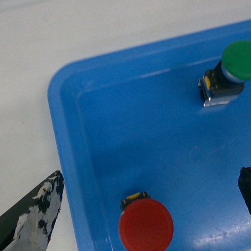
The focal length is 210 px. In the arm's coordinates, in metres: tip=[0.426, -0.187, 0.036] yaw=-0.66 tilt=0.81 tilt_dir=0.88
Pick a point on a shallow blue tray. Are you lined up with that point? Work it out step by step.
Shallow blue tray: pixel (66, 150)
Going straight down, the gripper lands at: (142, 185)
Error right in the image ≈ -0.073 m
Error up in the image ≈ 0.034 m
Image right, in the arm's axes = (cos(yaw), sin(yaw)) = (cos(-0.66), sin(-0.66)) = (0.790, -0.613)
Image up, in the arm's axes = (-sin(yaw), cos(yaw)) = (0.613, 0.790)
Move = error right × image right + error up × image up = -0.073 × (0.790, -0.613) + 0.034 × (0.613, 0.790) = (-0.037, 0.072) m
Goal = tip + move = (0.426, -0.187) + (-0.037, 0.072) = (0.389, -0.115) m
Distance to move = √((-0.037)² + 0.072²) = 0.081 m
Lined up (within 0.02 m)? 0.081 ≥ 0.02, so no
